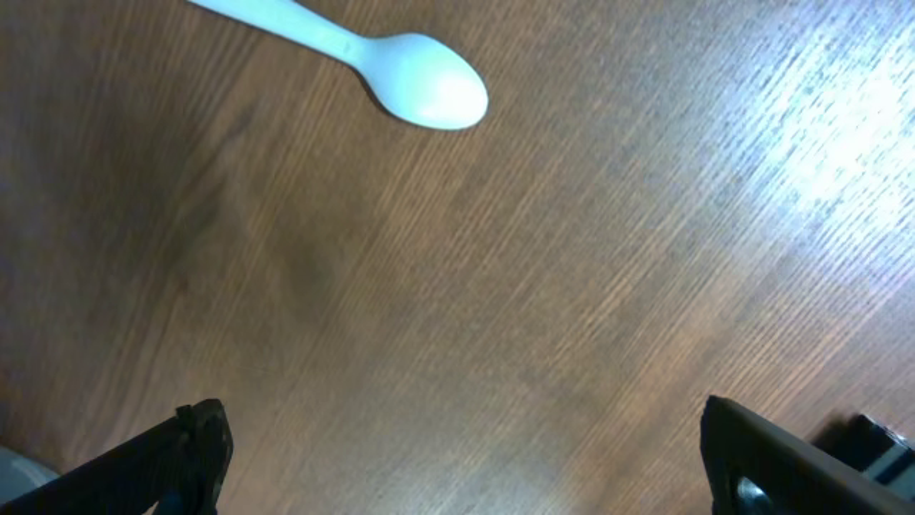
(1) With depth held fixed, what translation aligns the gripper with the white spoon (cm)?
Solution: I'd say 1.2 cm left and 5.5 cm up.
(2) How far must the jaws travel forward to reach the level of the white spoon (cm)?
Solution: Looks like 12.9 cm.
